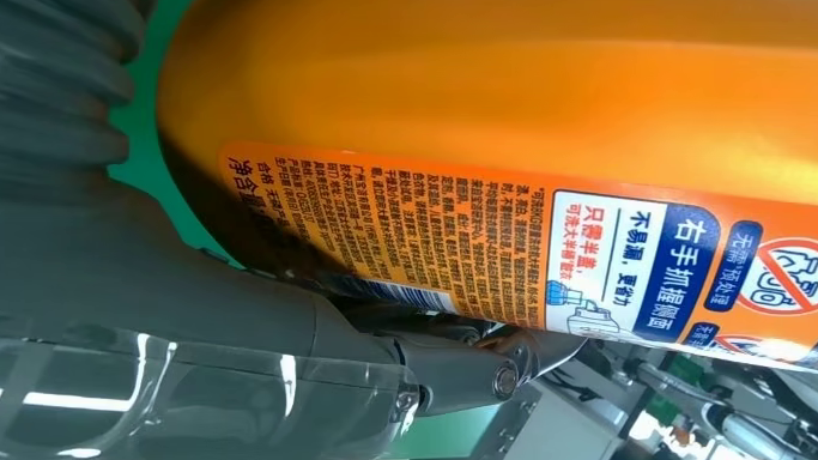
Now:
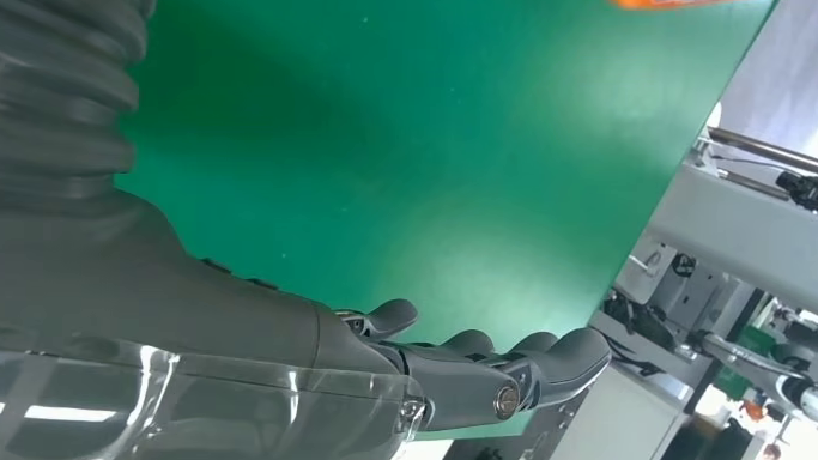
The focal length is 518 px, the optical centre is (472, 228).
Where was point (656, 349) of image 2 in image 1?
[595, 375]
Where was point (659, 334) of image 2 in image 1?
[598, 362]
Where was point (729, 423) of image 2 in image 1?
[660, 448]
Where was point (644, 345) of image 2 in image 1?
[584, 372]
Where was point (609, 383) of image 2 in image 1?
[550, 407]
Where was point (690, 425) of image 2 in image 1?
[624, 450]
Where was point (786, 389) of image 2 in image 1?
[710, 416]
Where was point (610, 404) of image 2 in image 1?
[549, 427]
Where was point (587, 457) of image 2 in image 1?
out of view
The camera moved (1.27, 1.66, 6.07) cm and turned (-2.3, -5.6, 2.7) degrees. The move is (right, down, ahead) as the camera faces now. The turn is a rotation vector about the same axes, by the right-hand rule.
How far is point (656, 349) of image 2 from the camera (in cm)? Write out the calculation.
In image 1: (595, 375)
Lens distortion: small
With the camera's turn undone = (595, 375) rotated by (2.3, 5.6, -2.7) degrees = (655, 349)
Shift in x = 655 - 656 = -1 px, too small to triangulate
Depth ≈ 221.3 cm
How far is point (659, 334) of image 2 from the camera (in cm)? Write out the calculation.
In image 1: (598, 362)
Lens distortion: small
With the camera's turn undone = (598, 362) rotated by (2.3, 5.6, -2.7) degrees = (658, 336)
Shift in y = 336 - 334 = 2 px, too small to triangulate
Depth ≈ 222.2 cm
